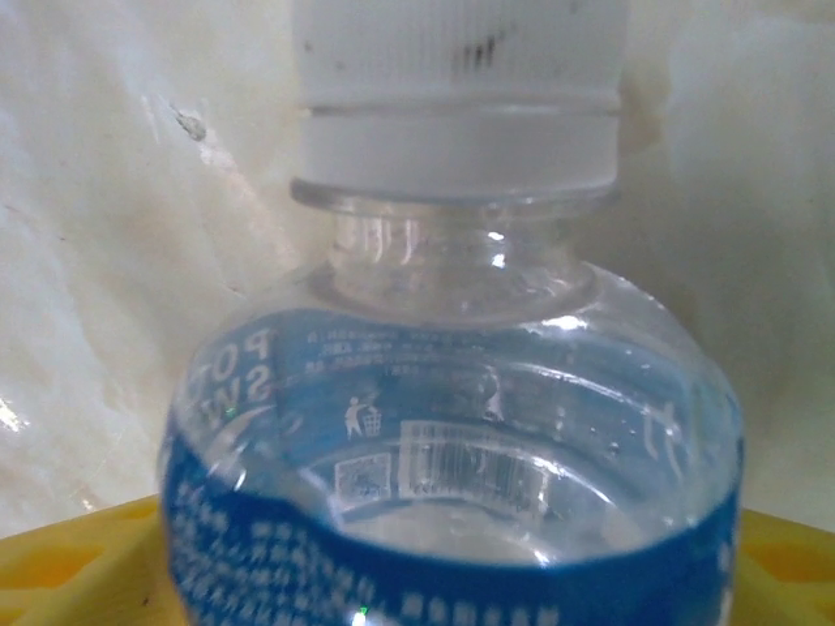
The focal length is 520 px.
Q1. Quick one: lateral offset from the jaws to the white cap (cm)? Digits only. Count right as positive.
A1. +0.4

Q2. How far are the fingers' ends from the blue-labelled bottle (cm)? Digits only.
A2. 2.7

Q3. To aim at the white cap, must I shift up or down in what my camera sees?
A3. up

Q4. Along the line the hand is pointing, how far ahead of the fingertips does the white cap lie (cm)? Digits only.
A4. 1.0

